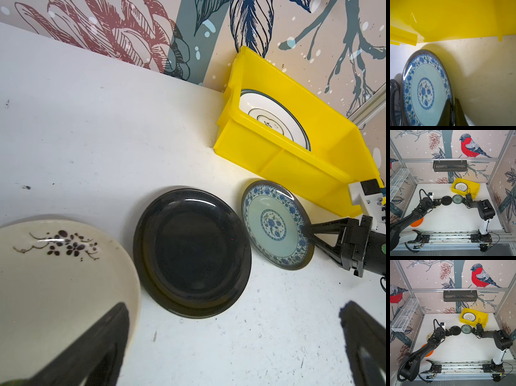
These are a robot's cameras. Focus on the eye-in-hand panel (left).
- farther item, the cream plate at column 20, row 291 vs the black plate at column 193, row 252: The black plate
- range to point column 280, row 100: 49 centimeters
- point column 157, row 269 distance to camera: 25 centimeters
